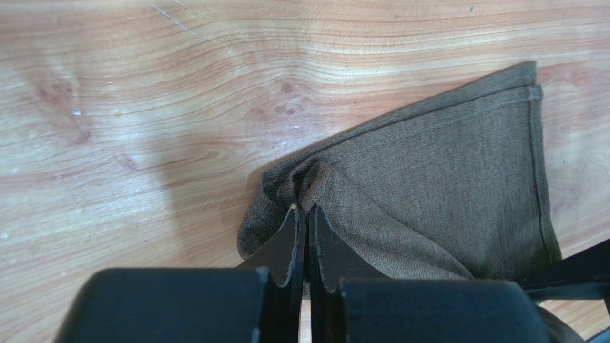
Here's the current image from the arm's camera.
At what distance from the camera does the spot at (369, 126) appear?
~17.0 centimeters
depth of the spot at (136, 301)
~3.1 centimeters
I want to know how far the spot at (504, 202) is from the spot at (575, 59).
~11.6 centimeters
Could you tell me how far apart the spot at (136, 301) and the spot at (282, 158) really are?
~12.6 centimeters
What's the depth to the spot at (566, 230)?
~25.9 centimeters
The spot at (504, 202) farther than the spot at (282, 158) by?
~6.7 centimeters
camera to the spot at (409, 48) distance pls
~17.0 centimeters
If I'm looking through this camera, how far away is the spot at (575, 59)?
~22.2 centimeters
